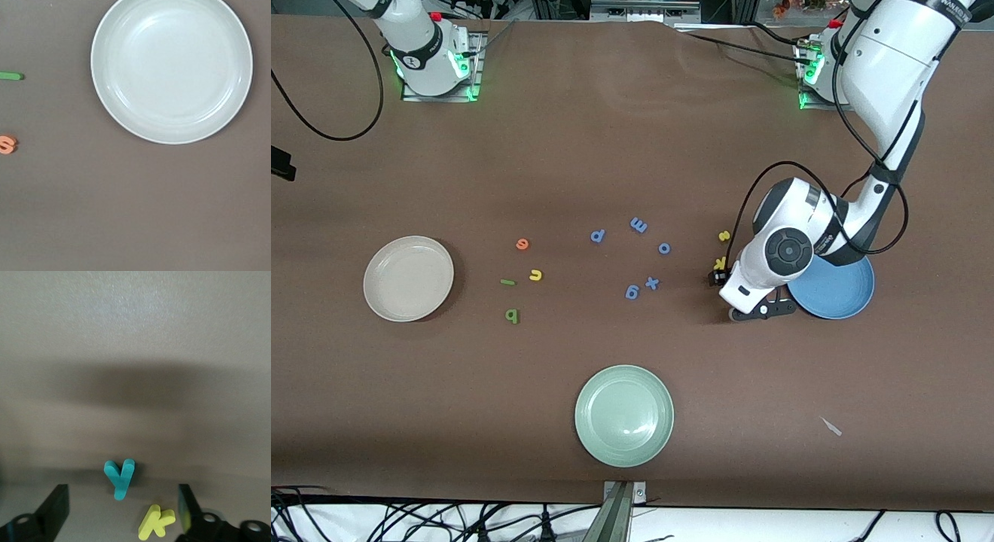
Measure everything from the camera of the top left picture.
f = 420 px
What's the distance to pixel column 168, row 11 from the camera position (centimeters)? 51.7 centimeters.
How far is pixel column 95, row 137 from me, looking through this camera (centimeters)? 58.8 centimeters.
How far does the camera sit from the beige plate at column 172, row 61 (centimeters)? 53.6 centimeters.
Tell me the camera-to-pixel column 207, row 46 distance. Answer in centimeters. 52.1 centimeters.
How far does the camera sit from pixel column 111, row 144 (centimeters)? 58.6 centimeters.
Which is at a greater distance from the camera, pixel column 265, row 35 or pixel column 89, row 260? Pixel column 89, row 260.
